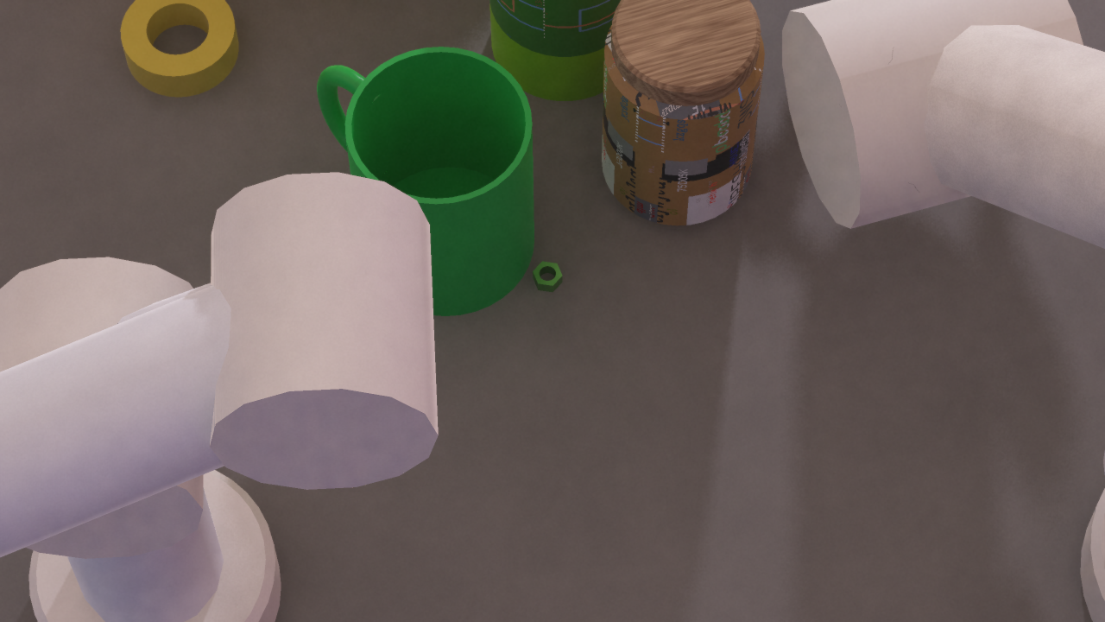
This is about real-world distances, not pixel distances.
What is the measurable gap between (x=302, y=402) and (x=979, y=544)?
40.5 centimetres

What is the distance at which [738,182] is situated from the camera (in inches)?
50.41

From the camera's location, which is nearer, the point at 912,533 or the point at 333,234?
the point at 333,234

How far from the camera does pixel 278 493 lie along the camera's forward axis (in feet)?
4.023

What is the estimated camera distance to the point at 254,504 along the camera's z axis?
118.9 cm

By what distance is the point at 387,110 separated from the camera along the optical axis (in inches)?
49.02

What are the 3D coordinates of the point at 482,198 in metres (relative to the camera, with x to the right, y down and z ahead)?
(-0.032, -0.051, 1.185)

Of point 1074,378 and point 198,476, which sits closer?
point 198,476

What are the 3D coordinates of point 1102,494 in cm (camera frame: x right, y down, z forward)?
(25.2, 8.4, 119.0)

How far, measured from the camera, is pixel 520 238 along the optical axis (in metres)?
1.248

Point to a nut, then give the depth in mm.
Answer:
[545,269], 1280 mm

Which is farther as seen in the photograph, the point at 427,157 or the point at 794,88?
the point at 427,157

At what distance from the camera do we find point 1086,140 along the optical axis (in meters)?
1.034

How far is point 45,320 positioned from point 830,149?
0.357m

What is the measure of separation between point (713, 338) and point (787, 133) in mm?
125

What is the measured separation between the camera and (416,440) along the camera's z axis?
0.972 meters

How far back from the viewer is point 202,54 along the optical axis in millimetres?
1324

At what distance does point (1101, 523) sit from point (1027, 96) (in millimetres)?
223
